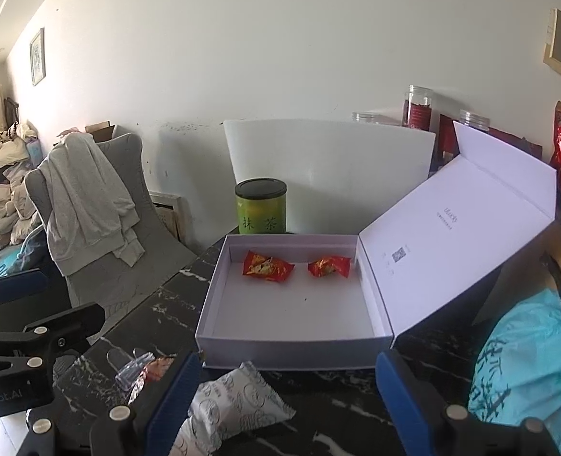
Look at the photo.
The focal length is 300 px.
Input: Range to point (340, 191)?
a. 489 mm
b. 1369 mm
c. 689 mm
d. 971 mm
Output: a. 489 mm
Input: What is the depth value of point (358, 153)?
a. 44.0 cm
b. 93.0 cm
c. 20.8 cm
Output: a. 44.0 cm
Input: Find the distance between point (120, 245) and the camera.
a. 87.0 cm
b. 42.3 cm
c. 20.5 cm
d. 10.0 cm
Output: a. 87.0 cm
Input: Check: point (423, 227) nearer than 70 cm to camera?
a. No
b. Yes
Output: b. Yes
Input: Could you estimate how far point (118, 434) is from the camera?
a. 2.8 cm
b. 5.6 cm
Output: b. 5.6 cm
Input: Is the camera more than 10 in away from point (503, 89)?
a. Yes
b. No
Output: a. Yes
